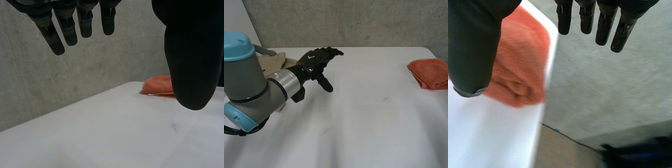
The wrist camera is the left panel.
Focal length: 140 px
Out of the point at (95, 47) and the orange cloth at (159, 85), the one further from the camera is the point at (95, 47).
The range offset of the point at (66, 113) beyond the point at (148, 116) is 15 cm.
Measured point to point, the orange cloth at (159, 85) and the point at (126, 105) are 18 cm apart.
Out of the point at (150, 63) and the point at (126, 105), the one further from the camera is the point at (150, 63).
The z-distance from the camera to the point at (57, 158) is 33 cm.
Seen from the camera, the point at (190, 129) lies at a depth of 36 cm.
